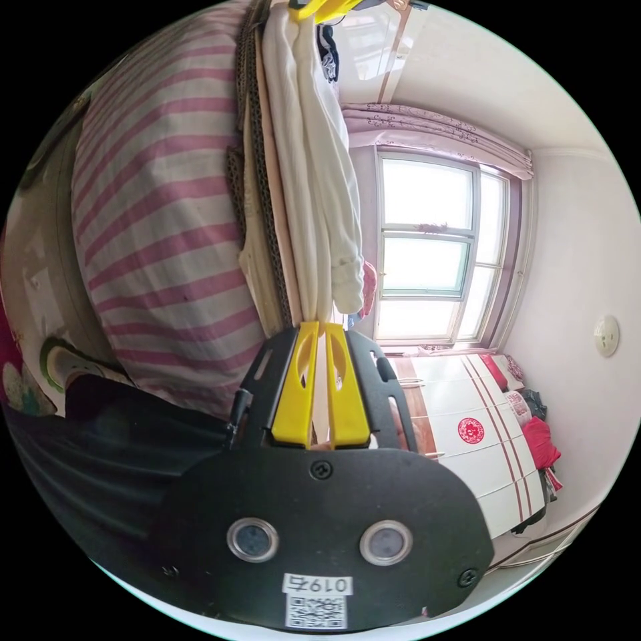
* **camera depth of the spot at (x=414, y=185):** 2.12 meters.
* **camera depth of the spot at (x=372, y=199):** 2.13 meters.
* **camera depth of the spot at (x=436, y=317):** 3.25 meters.
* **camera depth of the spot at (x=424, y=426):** 1.91 meters.
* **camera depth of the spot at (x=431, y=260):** 2.73 meters.
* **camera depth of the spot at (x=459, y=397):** 2.19 meters.
